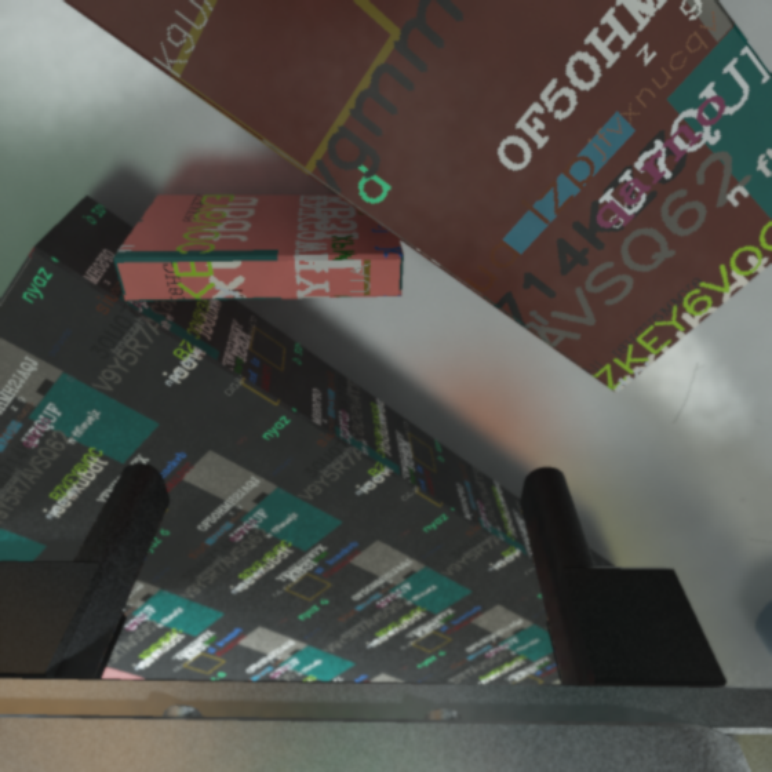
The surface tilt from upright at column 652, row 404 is 90 deg.
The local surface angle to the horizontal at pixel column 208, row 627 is 0 deg.
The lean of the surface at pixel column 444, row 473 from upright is 0 deg.
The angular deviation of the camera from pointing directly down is 37 deg.
